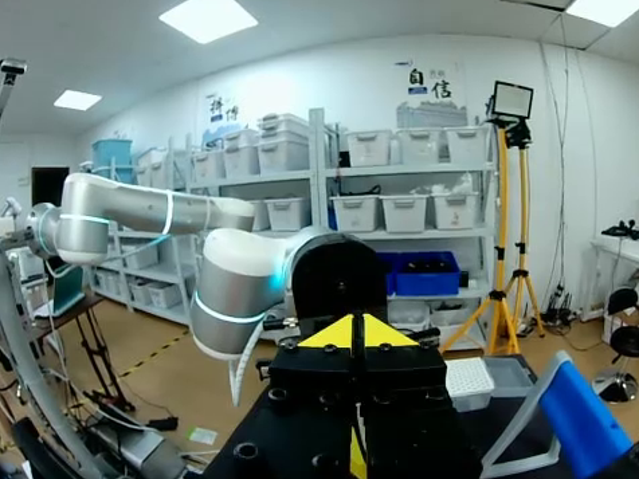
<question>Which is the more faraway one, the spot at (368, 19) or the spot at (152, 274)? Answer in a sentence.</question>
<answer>Seen from the camera, of the spot at (368, 19) and the spot at (152, 274) the further one is the spot at (152, 274).</answer>
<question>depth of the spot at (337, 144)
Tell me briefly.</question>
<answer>Measured from the camera, the spot at (337, 144) is 2.18m away.</answer>
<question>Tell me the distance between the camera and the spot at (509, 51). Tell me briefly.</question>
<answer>Measured from the camera, the spot at (509, 51) is 1.67m away.</answer>
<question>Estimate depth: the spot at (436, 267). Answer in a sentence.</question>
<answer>In this image, the depth of the spot at (436, 267) is roughly 1.94m.</answer>
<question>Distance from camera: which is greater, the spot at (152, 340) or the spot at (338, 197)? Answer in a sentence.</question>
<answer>Of the spot at (152, 340) and the spot at (338, 197), the more distant from the viewpoint is the spot at (152, 340).</answer>
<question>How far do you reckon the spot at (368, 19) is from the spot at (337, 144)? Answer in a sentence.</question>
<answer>The Euclidean distance from the spot at (368, 19) to the spot at (337, 144) measures 1.12m.</answer>
